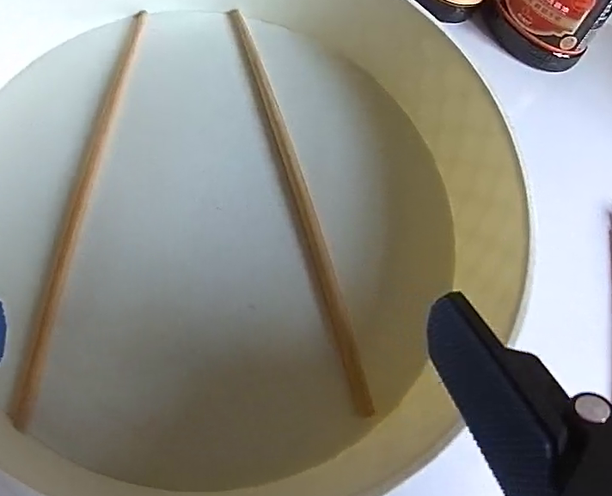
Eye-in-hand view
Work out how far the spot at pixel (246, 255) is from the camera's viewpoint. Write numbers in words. Two hundred forty-six millimetres.
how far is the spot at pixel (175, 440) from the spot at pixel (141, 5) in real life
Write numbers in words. Two hundred forty millimetres.
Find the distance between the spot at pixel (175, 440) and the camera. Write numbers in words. Two hundred seven millimetres.
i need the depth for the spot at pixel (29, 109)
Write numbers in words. Two hundred forty-six millimetres.
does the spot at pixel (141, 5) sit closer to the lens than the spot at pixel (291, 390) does No.
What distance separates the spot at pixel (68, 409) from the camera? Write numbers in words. Two hundred millimetres.
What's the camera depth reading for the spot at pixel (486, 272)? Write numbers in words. Two hundred thirty-seven millimetres.
